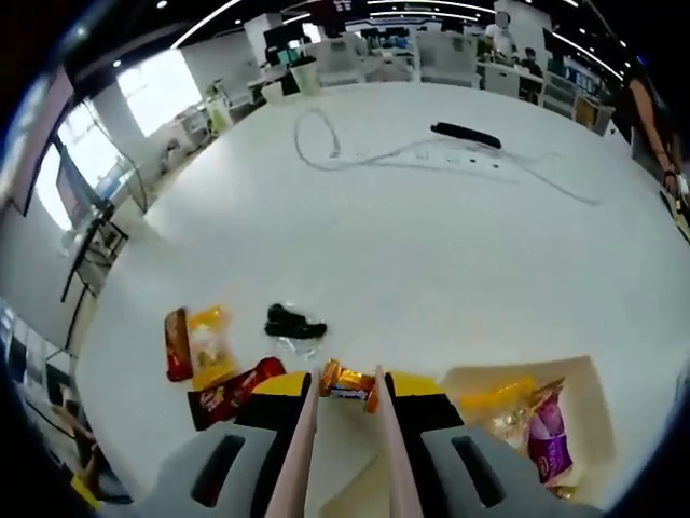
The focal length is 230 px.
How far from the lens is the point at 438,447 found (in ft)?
0.154

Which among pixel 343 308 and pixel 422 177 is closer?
pixel 343 308

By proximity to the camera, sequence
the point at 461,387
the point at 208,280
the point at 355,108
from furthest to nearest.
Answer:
the point at 355,108 > the point at 208,280 > the point at 461,387

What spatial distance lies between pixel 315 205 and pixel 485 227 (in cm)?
18.2

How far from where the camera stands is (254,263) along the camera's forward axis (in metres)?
0.217

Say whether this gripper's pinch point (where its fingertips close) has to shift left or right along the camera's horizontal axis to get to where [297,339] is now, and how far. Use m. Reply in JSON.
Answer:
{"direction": "left", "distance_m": 0.051}

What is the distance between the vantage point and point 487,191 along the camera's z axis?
0.714ft

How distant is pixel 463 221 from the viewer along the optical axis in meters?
0.200

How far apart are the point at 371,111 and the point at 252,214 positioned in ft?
1.137

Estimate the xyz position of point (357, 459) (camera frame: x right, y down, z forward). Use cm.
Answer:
(0.6, 12.5, 11.0)

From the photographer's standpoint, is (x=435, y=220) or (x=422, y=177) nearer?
(x=435, y=220)

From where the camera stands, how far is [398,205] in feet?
0.739

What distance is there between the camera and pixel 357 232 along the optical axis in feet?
0.704

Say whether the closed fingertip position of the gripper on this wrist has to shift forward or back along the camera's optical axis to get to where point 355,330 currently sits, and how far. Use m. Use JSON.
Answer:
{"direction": "forward", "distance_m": 0.035}

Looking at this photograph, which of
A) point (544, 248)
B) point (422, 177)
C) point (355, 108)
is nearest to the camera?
point (544, 248)

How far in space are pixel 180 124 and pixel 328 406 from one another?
4.691 m

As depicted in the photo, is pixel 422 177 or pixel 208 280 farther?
pixel 422 177

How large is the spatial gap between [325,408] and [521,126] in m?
0.592

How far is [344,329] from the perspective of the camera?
164 millimetres

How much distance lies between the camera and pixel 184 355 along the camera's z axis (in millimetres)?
161

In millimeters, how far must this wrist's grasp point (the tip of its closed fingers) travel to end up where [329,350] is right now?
39

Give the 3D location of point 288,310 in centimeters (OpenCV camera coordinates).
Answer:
(-5.0, 3.5, 18.1)

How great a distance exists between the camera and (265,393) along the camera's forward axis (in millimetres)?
77

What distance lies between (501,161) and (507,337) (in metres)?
0.255

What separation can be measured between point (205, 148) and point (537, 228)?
14.473 ft

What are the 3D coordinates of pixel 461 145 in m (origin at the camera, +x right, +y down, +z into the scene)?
(0.171, -0.186, 0.280)

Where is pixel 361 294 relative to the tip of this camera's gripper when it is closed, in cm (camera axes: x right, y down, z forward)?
(-0.1, -3.5, 5.0)
